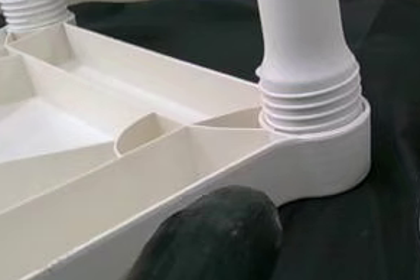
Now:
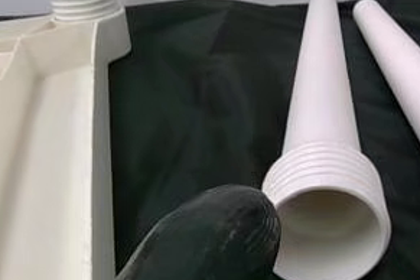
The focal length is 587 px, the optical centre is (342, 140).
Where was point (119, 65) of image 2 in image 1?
hidden
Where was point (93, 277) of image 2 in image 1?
hidden
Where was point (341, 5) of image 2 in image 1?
out of view
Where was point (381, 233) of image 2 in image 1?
out of view
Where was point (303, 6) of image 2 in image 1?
out of view
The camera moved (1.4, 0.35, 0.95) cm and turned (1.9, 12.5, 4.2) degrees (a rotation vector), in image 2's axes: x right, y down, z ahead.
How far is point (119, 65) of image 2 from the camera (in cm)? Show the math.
Match in image 1: hidden, so can't triangulate
Depth by eye: about 40.8 cm
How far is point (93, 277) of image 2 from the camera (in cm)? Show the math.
Match in image 1: hidden, so can't triangulate
Depth by eye: about 18.6 cm
